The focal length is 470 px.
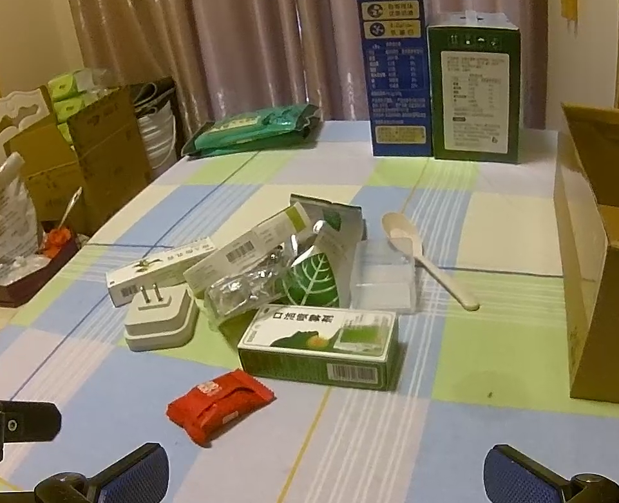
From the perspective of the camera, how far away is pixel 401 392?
336 millimetres

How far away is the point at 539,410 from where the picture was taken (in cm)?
29.9

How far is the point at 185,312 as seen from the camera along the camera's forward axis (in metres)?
0.429

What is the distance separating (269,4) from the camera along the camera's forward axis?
5.092 feet

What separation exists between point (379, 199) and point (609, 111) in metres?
0.309

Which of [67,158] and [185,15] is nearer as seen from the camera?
[67,158]

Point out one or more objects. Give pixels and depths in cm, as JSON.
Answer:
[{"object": "plastic spoon", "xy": [401, 232], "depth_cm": 50.9}]

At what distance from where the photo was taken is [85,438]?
0.333 meters

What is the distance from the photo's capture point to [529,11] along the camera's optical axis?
1.299m

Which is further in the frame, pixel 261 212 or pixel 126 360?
pixel 261 212

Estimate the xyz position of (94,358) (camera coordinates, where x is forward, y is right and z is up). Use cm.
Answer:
(42.0, -20.6, -9.5)

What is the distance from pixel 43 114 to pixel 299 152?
123.7 cm

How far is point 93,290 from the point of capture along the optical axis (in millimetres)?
529

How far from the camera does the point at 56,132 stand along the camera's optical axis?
1198 mm

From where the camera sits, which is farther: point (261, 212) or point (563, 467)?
point (261, 212)

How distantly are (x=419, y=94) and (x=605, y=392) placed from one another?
491 mm

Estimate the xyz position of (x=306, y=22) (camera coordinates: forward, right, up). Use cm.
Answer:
(153.3, -1.6, 79.2)

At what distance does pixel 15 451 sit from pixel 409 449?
1.046ft
